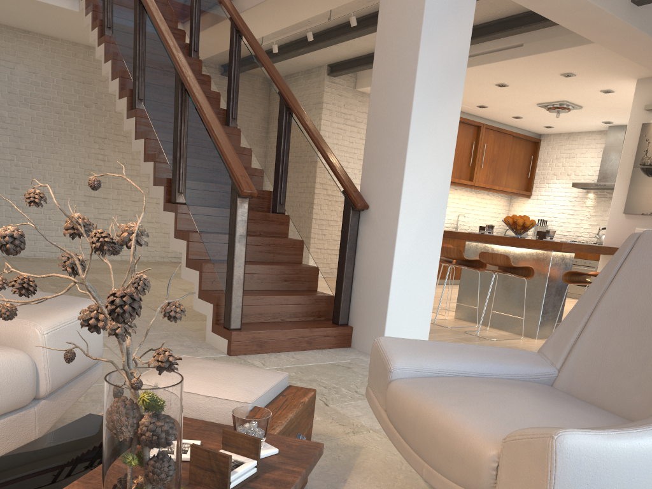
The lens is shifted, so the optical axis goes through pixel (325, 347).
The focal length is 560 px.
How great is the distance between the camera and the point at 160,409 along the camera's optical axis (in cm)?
82

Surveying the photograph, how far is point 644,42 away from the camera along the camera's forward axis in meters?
5.02

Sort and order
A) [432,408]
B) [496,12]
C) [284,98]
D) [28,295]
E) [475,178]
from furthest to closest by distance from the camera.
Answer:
[475,178] > [496,12] > [284,98] > [432,408] > [28,295]

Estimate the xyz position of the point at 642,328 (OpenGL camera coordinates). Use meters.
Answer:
(1.02, 0.06, -1.79)

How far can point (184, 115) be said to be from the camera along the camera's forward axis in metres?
4.07

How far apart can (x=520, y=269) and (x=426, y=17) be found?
8.10 ft

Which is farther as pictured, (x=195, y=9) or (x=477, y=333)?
(x=195, y=9)

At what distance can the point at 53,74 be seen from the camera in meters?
7.31

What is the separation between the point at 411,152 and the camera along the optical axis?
3609 millimetres

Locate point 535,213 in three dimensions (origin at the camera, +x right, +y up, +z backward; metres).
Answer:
(3.97, 2.55, -10.52)

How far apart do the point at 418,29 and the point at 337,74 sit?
15.6 ft

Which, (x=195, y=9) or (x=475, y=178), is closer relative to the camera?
(x=195, y=9)

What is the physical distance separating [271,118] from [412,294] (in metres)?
2.11

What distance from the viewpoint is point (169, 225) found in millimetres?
8686

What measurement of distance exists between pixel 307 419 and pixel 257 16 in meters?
5.34

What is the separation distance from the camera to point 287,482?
115 centimetres

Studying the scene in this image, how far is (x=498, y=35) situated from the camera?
5.68 meters

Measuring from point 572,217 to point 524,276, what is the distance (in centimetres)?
572

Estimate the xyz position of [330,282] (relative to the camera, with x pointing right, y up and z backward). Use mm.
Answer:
(32, 501, -4243)

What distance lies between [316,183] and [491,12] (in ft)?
9.45

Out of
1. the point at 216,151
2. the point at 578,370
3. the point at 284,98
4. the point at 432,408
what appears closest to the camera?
the point at 432,408

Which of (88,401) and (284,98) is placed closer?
(88,401)

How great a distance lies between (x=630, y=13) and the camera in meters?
4.62
